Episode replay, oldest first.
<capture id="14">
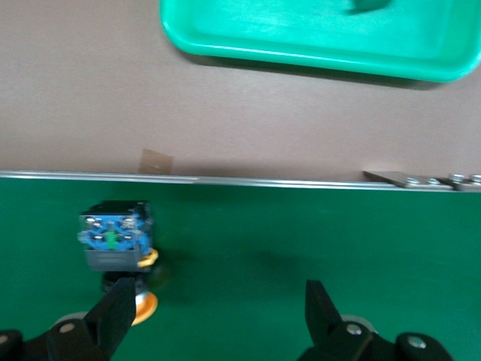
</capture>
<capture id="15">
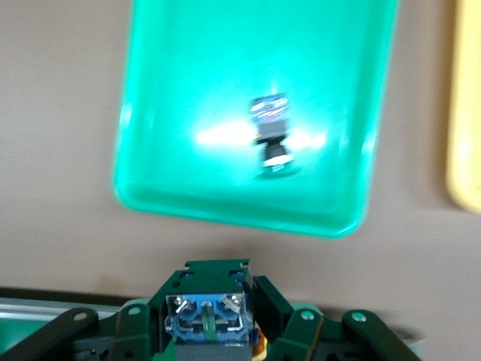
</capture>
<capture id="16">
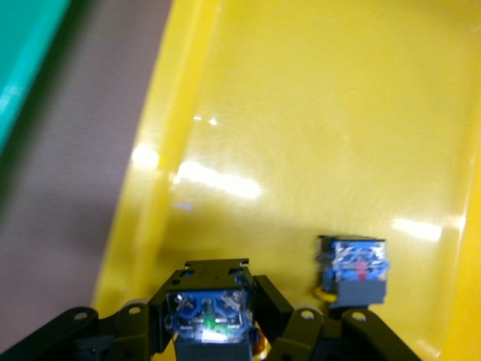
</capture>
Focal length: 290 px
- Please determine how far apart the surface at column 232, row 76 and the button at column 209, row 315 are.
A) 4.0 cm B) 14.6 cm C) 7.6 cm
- B
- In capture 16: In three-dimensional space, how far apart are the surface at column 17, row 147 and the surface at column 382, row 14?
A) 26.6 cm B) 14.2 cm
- A
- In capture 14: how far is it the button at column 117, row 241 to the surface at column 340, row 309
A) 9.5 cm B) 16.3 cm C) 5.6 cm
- B
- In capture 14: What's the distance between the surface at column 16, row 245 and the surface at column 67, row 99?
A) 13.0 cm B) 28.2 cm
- A
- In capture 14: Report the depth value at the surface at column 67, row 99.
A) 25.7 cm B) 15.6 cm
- A
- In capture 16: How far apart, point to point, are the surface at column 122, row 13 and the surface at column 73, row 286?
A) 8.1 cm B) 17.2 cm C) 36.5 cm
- B
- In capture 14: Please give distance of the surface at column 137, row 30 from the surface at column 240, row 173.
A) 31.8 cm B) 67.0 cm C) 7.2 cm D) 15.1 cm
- D
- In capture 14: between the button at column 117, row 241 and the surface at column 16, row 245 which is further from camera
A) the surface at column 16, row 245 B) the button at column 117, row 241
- A
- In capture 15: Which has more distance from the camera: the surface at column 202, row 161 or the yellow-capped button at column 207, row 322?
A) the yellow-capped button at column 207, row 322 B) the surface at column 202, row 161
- B
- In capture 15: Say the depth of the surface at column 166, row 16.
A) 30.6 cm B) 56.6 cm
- A
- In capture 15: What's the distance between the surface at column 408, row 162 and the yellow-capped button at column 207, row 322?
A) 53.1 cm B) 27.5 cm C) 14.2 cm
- B
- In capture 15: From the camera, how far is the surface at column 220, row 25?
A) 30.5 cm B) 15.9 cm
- A
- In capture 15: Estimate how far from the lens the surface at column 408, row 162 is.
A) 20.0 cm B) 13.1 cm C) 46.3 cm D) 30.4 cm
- D
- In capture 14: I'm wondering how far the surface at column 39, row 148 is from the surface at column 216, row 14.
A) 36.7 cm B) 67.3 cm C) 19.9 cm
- C
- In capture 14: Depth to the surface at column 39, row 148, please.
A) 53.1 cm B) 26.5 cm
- B
